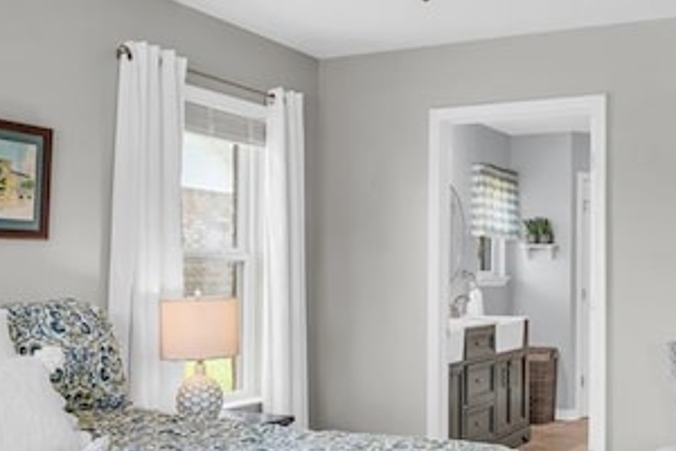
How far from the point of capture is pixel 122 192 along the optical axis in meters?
3.69

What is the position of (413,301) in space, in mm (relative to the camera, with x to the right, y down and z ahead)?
(434, 429, 4675)

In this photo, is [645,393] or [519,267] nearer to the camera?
[645,393]

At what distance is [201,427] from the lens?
278 cm

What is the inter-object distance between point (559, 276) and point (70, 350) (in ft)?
16.4

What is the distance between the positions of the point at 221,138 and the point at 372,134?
956 millimetres

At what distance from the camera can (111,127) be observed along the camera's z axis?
3.73 m

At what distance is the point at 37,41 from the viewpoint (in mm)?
3464

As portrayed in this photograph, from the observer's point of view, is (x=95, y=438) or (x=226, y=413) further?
(x=226, y=413)

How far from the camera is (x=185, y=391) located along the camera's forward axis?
3.60 meters

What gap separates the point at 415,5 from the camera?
4.02m

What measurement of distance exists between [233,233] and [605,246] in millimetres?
1941

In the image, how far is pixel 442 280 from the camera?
4.63 meters

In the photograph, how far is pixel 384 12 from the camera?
13.6 ft

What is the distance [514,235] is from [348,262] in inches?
105

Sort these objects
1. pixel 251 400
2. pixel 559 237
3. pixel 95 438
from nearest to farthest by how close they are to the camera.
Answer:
1. pixel 95 438
2. pixel 251 400
3. pixel 559 237

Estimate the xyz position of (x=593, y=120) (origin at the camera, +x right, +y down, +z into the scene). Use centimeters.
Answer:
(131, -54, 415)

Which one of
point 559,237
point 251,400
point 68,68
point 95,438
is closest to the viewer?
point 95,438

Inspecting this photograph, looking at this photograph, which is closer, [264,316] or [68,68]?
[68,68]

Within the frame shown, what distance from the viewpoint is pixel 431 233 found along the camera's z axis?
4.64m

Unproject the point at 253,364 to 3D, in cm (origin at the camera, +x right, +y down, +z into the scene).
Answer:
(-44, 75, 454)

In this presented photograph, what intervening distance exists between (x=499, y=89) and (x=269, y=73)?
125 centimetres

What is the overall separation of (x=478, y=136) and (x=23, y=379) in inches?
199
